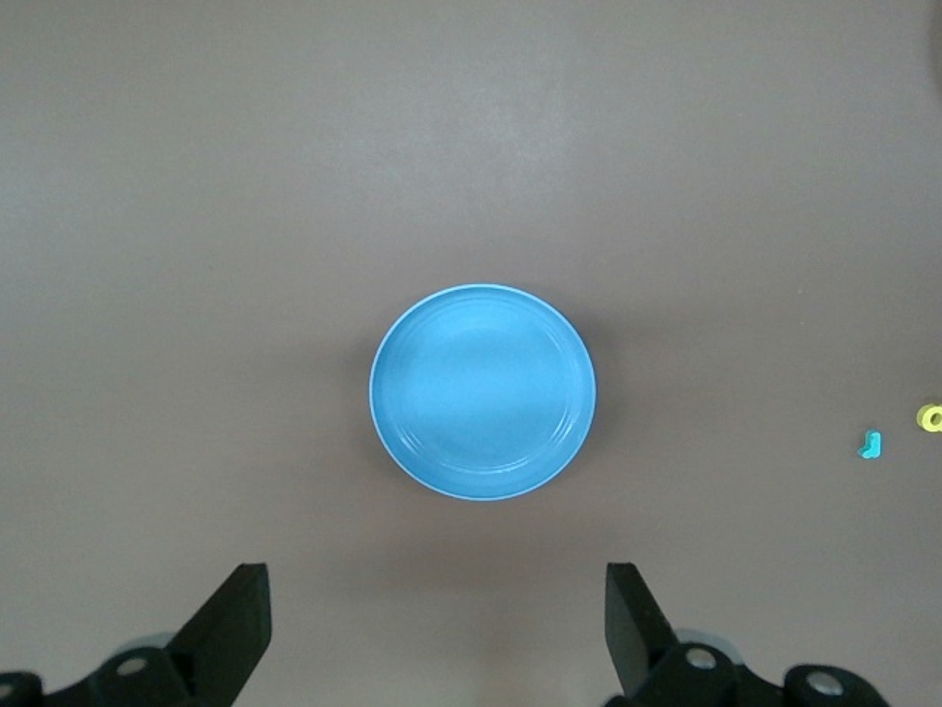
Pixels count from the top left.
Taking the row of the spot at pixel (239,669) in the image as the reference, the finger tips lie above it.
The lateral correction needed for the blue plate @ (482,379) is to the right.
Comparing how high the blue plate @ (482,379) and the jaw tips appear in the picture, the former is higher.
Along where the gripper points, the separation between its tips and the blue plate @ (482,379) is 353 mm.
